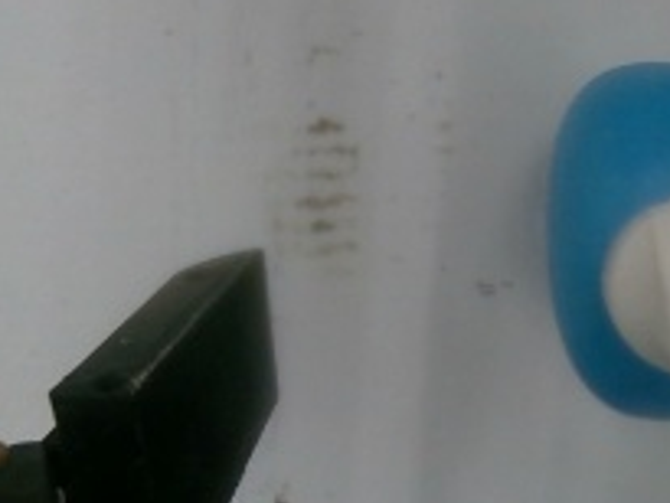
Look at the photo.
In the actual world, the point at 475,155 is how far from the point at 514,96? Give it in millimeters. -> 31 mm
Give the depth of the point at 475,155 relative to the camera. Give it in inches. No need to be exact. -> 12 in
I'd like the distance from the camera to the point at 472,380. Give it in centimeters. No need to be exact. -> 32 cm
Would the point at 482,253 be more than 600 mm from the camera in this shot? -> No
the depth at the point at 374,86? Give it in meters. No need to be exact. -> 0.32 m
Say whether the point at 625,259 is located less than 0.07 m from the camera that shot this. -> No
